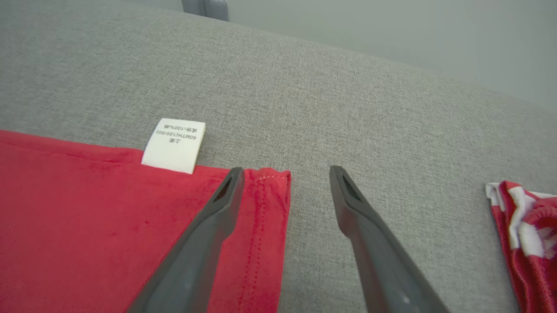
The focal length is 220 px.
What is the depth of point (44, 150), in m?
0.120
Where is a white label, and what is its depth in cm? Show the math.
Location: (174, 146)
Opposite edges: (168, 169), (178, 119)
Size in pixels = sqrt((178 - 168)^2 + (169 - 119)^2) = 51 px
True size ≈ 3.1 cm
Distance from the camera = focal length * true size / size in pixels = 220 * 3.1 / 51 = 13.4 cm
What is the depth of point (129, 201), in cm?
11.3
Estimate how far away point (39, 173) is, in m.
0.114
